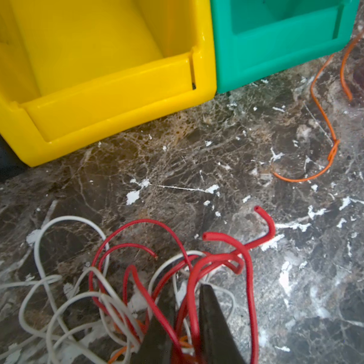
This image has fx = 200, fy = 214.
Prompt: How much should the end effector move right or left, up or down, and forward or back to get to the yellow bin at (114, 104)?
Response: left: 0.040 meters, then up: 0.073 meters, then forward: 0.058 meters

